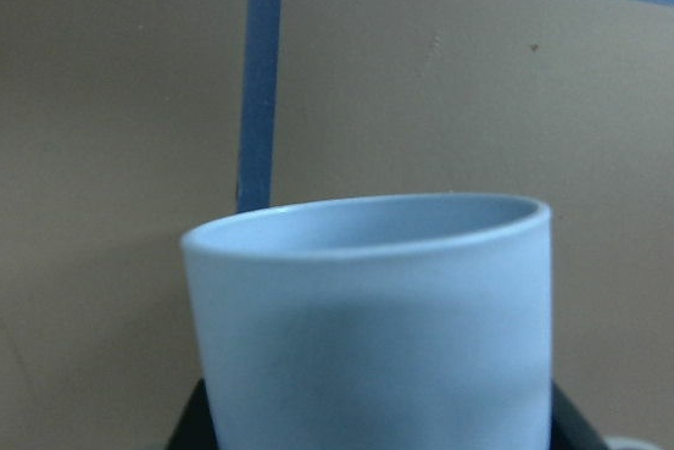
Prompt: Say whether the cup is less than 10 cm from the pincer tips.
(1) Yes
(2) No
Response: 1

